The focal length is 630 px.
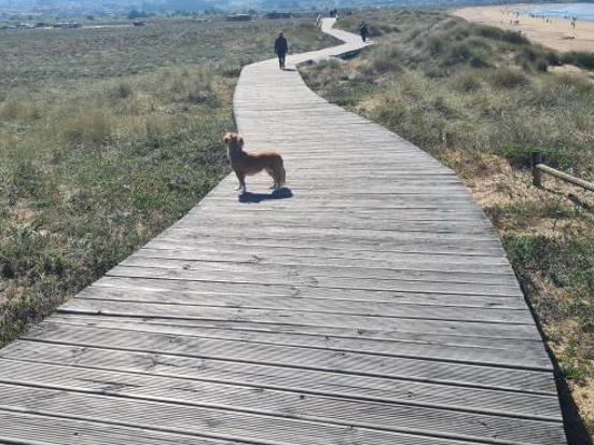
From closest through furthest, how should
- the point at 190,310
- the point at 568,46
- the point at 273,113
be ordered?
the point at 190,310
the point at 273,113
the point at 568,46

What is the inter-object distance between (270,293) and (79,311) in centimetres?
128

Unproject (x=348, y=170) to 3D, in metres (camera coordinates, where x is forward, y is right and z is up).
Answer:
(8.05, 0.65, 0.65)

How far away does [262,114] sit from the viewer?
508 inches

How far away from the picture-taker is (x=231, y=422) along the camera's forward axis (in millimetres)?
2946

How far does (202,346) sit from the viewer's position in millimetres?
3654

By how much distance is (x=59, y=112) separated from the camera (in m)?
16.7

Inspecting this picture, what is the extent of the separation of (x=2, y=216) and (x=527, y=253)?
6179 mm

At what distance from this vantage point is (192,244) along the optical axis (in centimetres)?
543

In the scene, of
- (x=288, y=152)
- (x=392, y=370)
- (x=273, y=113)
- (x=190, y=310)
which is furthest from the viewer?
(x=273, y=113)

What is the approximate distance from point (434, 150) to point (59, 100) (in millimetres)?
13920

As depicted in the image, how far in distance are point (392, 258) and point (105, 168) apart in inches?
248

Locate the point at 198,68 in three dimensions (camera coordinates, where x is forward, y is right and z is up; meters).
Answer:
(26.00, -4.08, 6.40)

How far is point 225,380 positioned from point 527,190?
24.0ft

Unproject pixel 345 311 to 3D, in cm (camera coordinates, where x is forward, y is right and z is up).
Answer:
(410, 31, -58)

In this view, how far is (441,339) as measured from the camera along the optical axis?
376cm

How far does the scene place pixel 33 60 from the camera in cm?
4202

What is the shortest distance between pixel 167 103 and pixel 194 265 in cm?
1386

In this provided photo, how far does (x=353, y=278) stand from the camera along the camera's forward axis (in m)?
4.65

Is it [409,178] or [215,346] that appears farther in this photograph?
[409,178]

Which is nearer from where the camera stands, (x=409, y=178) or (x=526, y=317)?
(x=526, y=317)

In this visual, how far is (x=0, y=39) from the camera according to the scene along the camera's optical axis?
71064mm

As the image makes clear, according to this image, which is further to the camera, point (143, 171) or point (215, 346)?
point (143, 171)
